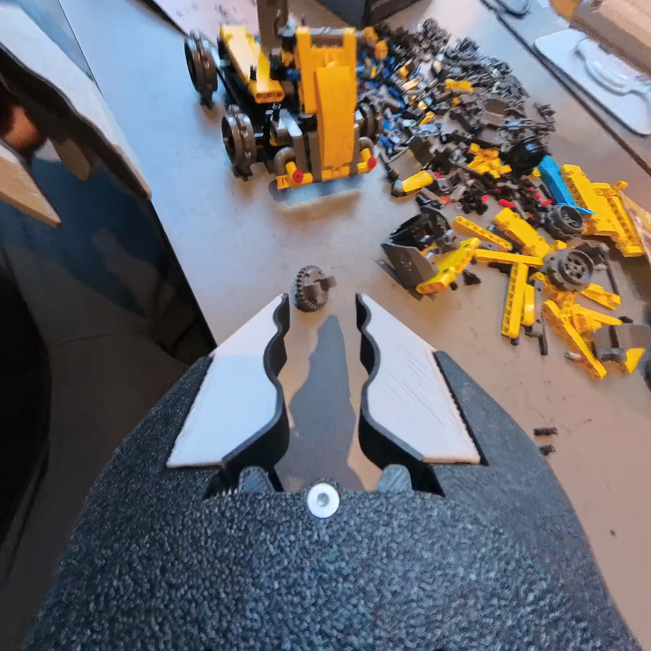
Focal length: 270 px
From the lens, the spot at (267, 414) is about 7.3 cm away.
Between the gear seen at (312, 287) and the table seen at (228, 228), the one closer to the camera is the gear.
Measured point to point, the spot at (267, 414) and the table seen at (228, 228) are 16.4 cm apart.
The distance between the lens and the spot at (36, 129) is 17.4 cm.
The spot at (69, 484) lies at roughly 19.3 cm from the camera.
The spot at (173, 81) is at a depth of 23.4 cm.
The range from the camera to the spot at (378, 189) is 24.5 cm.
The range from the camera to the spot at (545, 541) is 5.0 cm.
